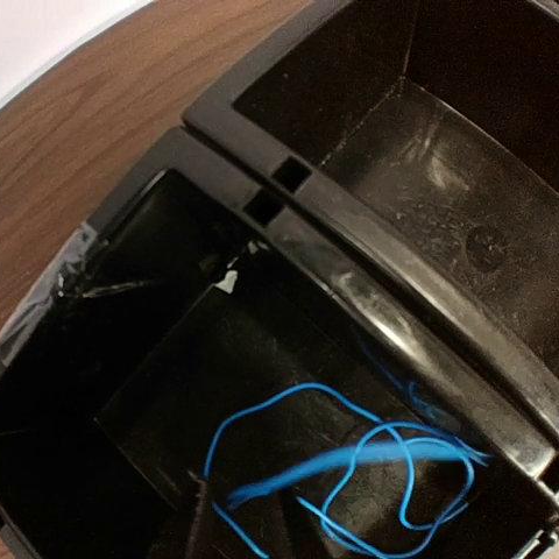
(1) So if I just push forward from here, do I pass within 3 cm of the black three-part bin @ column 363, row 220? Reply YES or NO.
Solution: NO
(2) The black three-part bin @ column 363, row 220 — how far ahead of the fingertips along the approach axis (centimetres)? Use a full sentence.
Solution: To be level with the black three-part bin @ column 363, row 220, the gripper must still advance 1.5 cm.
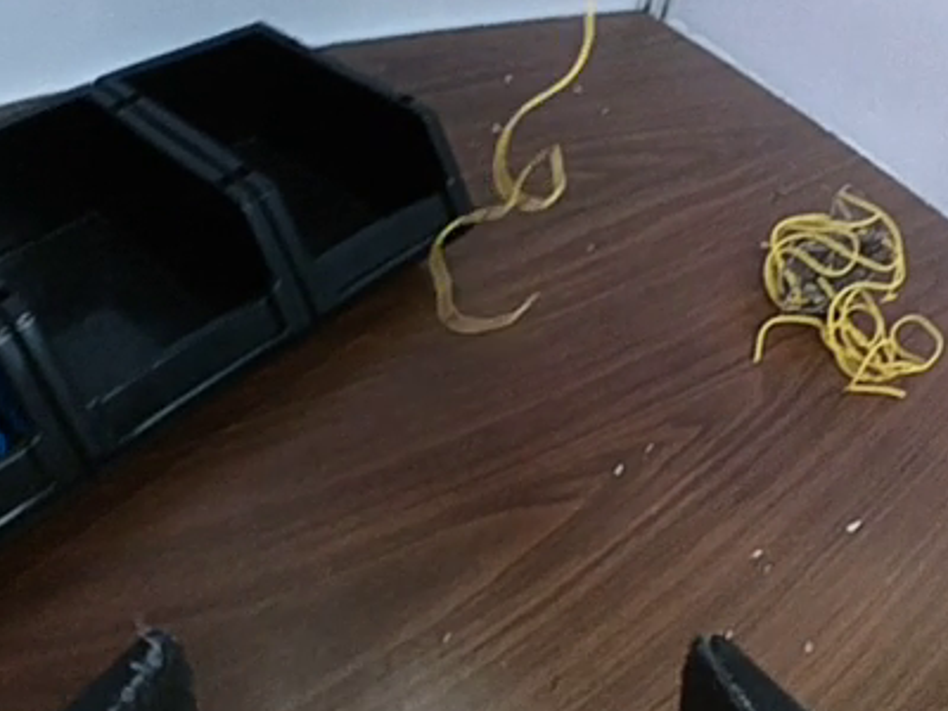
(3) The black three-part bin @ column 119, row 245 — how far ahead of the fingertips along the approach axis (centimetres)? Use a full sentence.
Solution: To be level with the black three-part bin @ column 119, row 245, the gripper must still advance 31.8 cm.
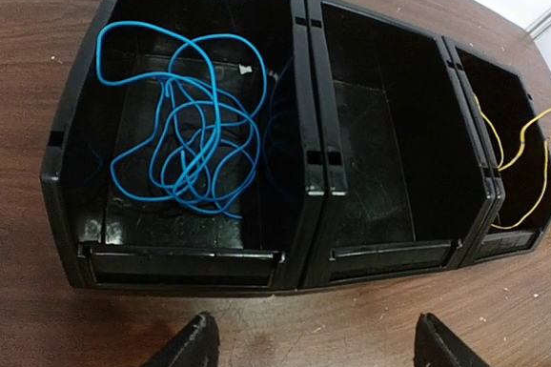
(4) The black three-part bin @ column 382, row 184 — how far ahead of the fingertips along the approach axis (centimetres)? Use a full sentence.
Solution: To be level with the black three-part bin @ column 382, row 184, the gripper must still advance 15.9 cm.
